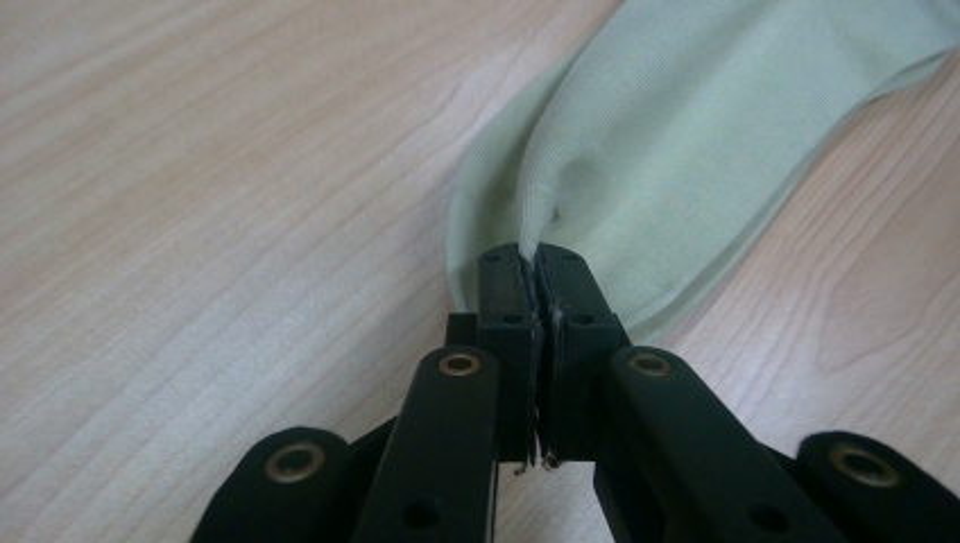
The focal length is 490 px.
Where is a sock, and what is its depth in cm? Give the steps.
Position in the image: (700, 125)
Opposite edges: (592, 41), (771, 217)
Apparent size = sqrt((771 - 592)^2 + (217 - 41)^2) = 251 px
Actual size ≈ 7.1 cm
Depth = focal length * actual size / apparent size = 490 * 7.1 / 251 = 13.9 cm
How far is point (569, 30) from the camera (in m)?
0.161
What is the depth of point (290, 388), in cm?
12.2
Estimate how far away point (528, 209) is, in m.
0.117
